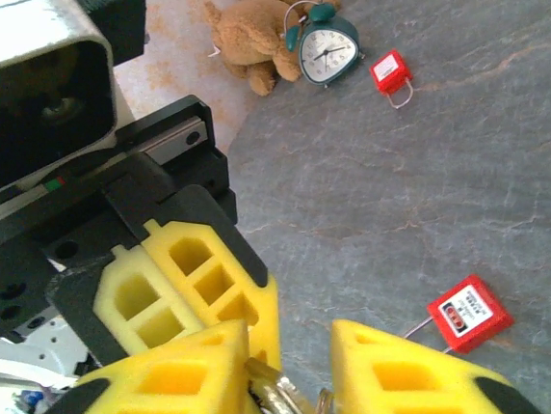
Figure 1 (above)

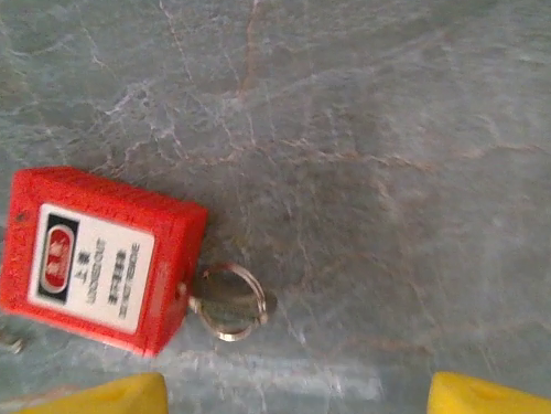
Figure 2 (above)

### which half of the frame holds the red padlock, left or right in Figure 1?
right

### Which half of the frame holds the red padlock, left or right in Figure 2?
left

